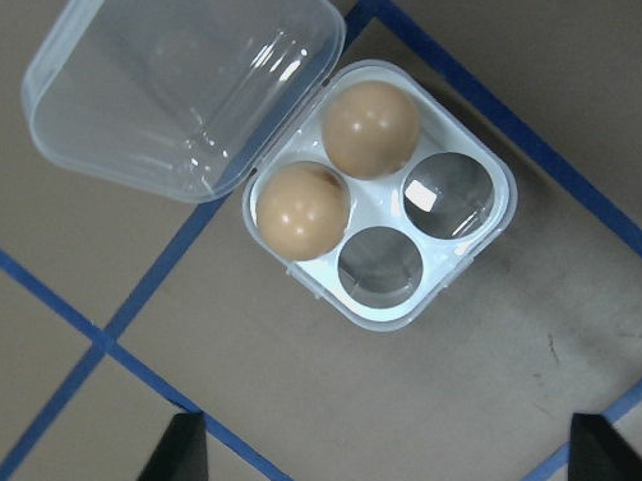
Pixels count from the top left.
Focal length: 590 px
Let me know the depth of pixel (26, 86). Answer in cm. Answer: 30
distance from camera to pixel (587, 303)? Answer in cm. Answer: 31
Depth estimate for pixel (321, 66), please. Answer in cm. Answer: 29
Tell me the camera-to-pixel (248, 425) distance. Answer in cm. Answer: 36
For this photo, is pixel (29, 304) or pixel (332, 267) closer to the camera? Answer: pixel (332, 267)
